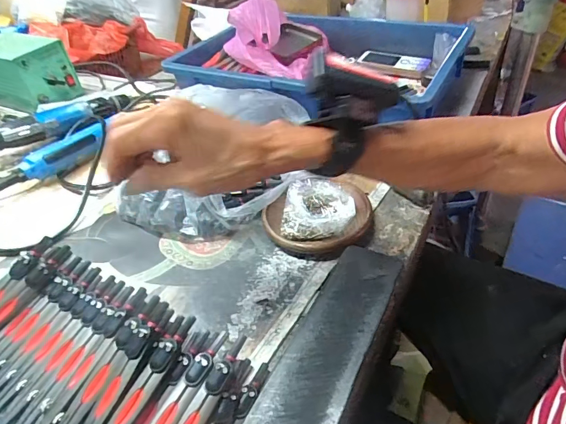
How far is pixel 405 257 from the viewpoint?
0.388 metres

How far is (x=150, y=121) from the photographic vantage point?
0.844ft

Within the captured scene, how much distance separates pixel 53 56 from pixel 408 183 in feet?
2.156

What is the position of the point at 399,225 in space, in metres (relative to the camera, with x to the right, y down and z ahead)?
(0.126, 0.015, 0.425)

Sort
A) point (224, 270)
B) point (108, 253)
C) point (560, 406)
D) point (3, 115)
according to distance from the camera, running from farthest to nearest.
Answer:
1. point (3, 115)
2. point (108, 253)
3. point (224, 270)
4. point (560, 406)

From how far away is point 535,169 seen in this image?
0.305 m

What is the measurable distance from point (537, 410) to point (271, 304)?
0.772 ft

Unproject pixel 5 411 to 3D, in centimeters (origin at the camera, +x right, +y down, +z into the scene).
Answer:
(-19.8, 14.4, 31.0)

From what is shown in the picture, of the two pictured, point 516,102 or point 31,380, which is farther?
point 516,102

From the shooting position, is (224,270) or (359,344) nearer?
(359,344)

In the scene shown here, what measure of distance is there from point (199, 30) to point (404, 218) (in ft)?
2.127

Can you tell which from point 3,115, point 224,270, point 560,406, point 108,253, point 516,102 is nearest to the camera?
point 560,406

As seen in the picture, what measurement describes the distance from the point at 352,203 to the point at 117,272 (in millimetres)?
253

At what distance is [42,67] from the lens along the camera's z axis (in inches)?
27.70

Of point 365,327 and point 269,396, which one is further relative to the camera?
point 365,327

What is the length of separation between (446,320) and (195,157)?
37.3cm

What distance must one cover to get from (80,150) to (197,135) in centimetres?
38.5

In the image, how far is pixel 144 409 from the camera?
0.280 metres

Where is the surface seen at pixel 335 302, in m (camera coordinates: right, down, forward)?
(0.047, 0.078, 0.350)

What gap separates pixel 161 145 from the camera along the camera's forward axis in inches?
10.52

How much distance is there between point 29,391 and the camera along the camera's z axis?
316 mm

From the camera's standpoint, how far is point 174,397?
285 millimetres

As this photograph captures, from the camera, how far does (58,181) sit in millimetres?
562
